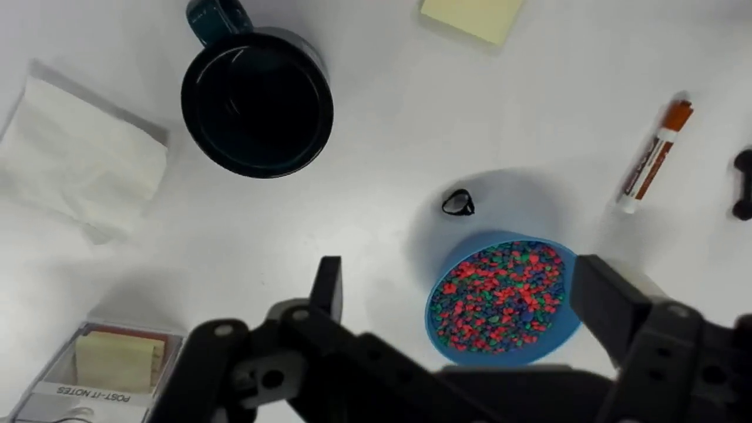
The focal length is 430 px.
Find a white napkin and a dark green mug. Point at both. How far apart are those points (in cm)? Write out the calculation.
White napkin: pixel (82, 159), depth: about 40.4 cm
Dark green mug: pixel (258, 106), depth: about 38.3 cm
Offset across the image: about 17.6 cm
Depth offset = 40.4 - 38.3 = 2.1 cm
Total distance = sqrt(offset across the image^2 + depth offset^2) = sqrt(17.6^2 + 2.1^2) = 17.7 cm
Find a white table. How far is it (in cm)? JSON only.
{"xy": [364, 230], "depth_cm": 47.3}
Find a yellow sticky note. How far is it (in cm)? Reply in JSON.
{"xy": [473, 18], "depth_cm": 36.5}
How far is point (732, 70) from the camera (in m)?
0.41
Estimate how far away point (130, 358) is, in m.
0.46
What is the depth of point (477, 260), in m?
0.46
